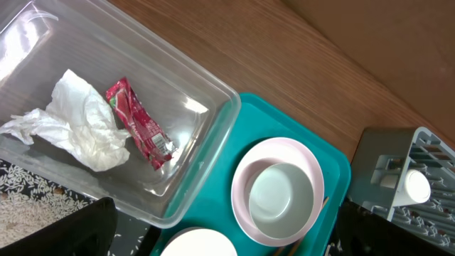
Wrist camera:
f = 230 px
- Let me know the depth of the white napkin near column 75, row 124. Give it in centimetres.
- 28.4 centimetres
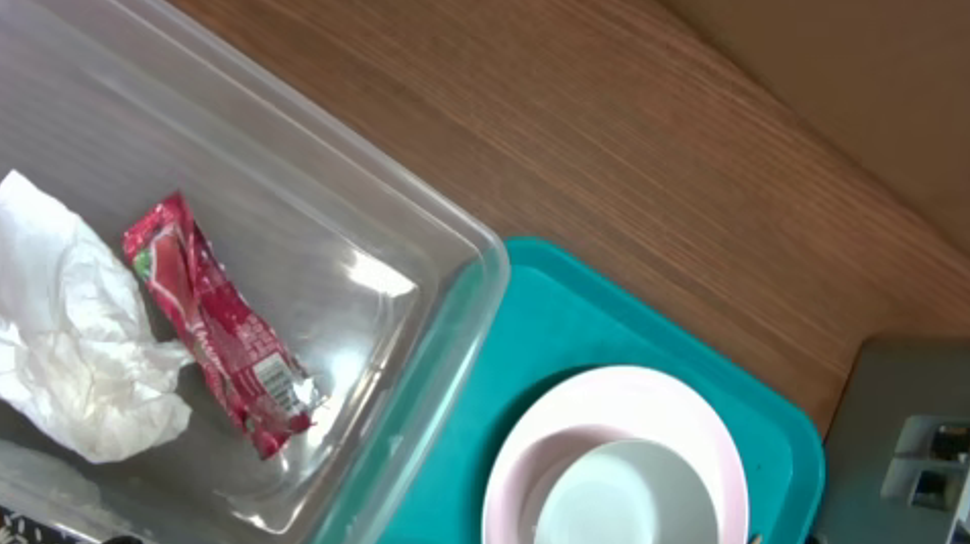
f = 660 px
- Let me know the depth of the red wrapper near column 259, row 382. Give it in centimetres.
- 33.8 centimetres
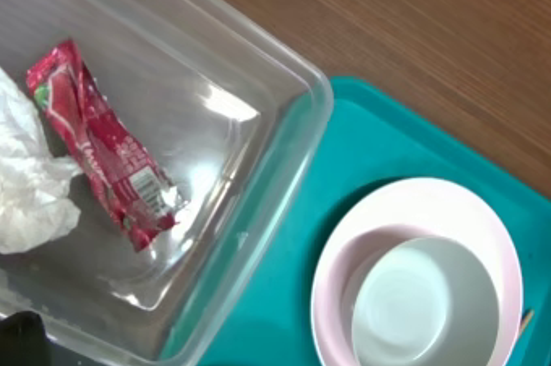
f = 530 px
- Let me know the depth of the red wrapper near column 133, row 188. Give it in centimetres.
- 33.9 centimetres
